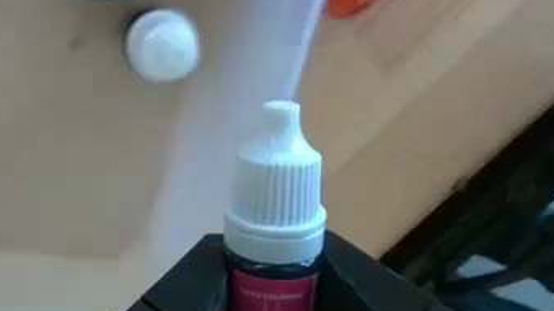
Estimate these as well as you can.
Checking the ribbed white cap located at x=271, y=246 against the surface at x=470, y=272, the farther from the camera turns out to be the surface at x=470, y=272.
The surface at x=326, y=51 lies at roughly 7.3 in from the camera.
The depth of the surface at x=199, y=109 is 6.9 in.
